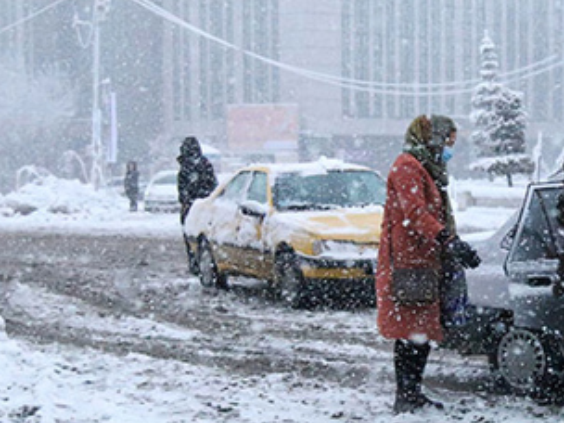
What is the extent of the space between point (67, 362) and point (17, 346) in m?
0.82

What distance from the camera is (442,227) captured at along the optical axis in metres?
7.05

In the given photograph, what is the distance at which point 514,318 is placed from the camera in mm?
7568

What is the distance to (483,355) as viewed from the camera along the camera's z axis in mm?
7900

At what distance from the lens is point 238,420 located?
7.37 metres

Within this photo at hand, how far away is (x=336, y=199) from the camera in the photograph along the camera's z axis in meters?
13.7

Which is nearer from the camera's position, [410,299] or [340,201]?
[410,299]

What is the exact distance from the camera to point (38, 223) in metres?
35.0

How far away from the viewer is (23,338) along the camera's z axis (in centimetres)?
1123

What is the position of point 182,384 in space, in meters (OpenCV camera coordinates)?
(-0.70, 1.24, 8.63)

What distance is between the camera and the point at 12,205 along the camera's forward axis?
4111 cm

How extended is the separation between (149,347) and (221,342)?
24.9 inches

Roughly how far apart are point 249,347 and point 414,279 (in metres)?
3.47

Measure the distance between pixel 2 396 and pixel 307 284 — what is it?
5.01 m

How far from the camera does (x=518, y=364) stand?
7672 millimetres

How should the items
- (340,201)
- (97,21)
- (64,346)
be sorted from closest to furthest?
1. (64,346)
2. (340,201)
3. (97,21)

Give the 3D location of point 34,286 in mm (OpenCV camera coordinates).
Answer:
(-3202, 986, 15993)

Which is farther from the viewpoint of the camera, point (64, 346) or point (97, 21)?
point (97, 21)

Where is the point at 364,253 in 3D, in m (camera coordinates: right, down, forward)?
(0.87, 0.44, 12.50)

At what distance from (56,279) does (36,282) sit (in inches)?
20.9

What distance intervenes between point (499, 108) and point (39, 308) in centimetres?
4334

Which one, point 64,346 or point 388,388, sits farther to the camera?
point 64,346

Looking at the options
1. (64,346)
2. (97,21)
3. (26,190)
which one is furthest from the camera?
(97,21)
